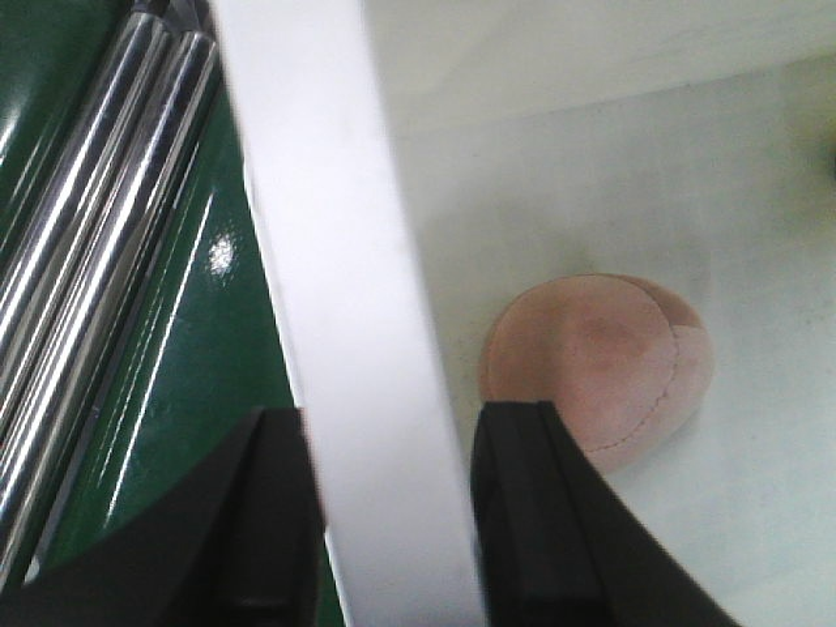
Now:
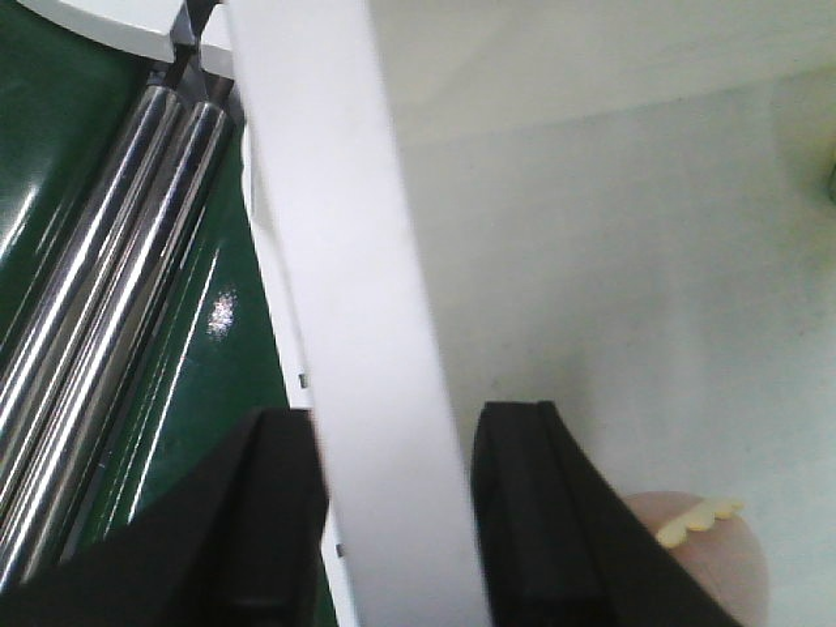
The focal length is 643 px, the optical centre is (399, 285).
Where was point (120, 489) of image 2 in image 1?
[108, 453]
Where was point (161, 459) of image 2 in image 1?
[150, 425]
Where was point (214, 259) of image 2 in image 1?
[206, 209]
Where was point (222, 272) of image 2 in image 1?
[215, 223]
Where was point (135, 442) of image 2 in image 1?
[123, 404]
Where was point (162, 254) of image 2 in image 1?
[149, 202]
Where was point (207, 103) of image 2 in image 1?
[197, 33]
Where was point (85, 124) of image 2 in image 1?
[63, 55]
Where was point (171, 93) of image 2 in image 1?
[158, 21]
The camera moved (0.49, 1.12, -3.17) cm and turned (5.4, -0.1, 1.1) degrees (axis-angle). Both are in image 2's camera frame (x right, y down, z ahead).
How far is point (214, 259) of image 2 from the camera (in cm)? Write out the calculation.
Match in image 1: (206, 209)
Lens distortion: small
Without the rotation = (206, 209) rotated by (-5.4, 0.1, -1.1) degrees = (208, 274)
Disparity in y = 274 - 259 = 15 px
Pixels from centre = 274 - 285 = -11 px
Depth = (focal length * move down - pixels from centre * move ahead) / disparity = (643 * 1.12 - (-11) * (-3.17)) / 15 = (720.16 - 34.87) / 15 = 685.29 / 15 = 45.7 cm
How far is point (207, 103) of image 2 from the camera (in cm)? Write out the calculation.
Match in image 1: (197, 33)
Lens distortion: small
Without the rotation = (197, 33) rotated by (-5.4, 0.1, -1.1) degrees = (200, 104)
Disparity in x = 200 - 207 = -7 px, too small to triangulate
Estimated depth ~ 52.2 cm
